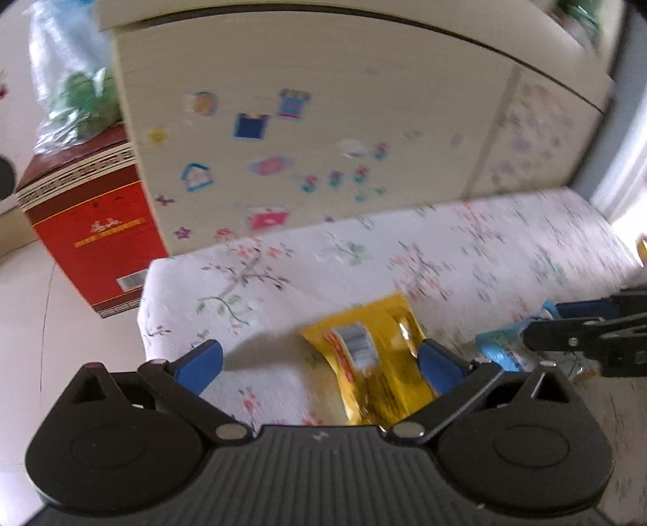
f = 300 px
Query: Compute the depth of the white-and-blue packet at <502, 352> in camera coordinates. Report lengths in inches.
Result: 6.0
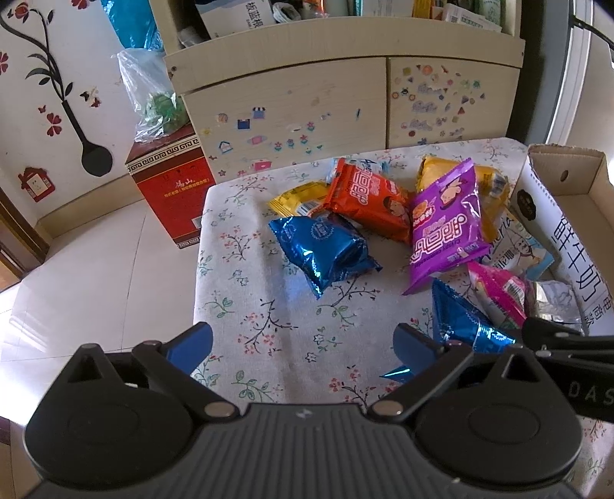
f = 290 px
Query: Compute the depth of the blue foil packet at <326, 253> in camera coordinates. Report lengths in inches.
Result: 9.0
